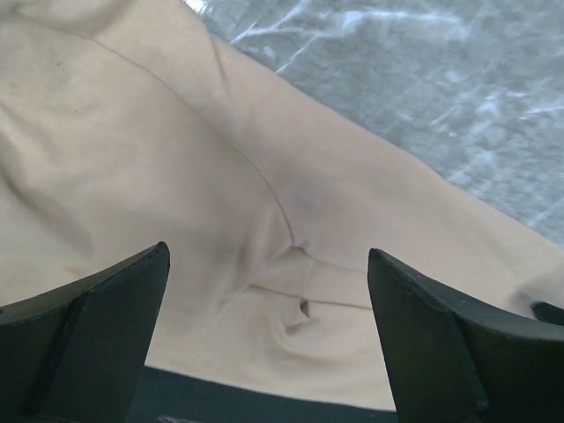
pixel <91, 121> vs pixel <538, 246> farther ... pixel <538, 246>
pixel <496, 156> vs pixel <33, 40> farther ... pixel <496, 156>
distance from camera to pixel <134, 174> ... 0.21 m
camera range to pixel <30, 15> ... 0.17 m
